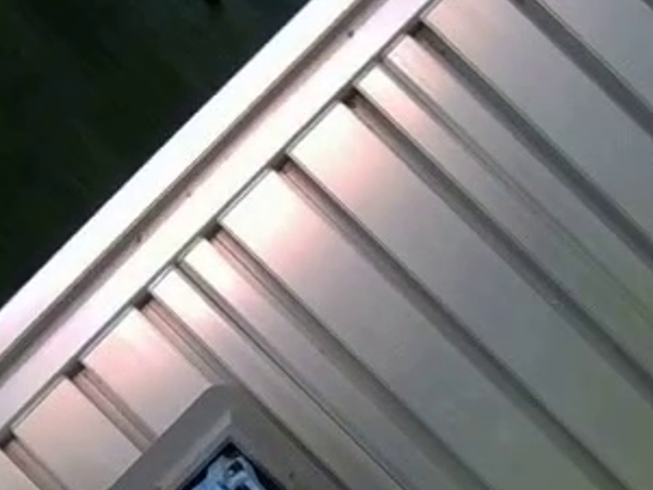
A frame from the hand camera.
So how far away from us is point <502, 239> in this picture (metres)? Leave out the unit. 0.363
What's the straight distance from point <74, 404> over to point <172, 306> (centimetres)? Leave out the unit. 5.6
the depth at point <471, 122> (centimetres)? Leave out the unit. 36.9
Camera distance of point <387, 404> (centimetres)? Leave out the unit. 34.7
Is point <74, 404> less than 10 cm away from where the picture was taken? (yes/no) No.
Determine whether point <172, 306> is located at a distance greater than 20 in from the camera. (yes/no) No.
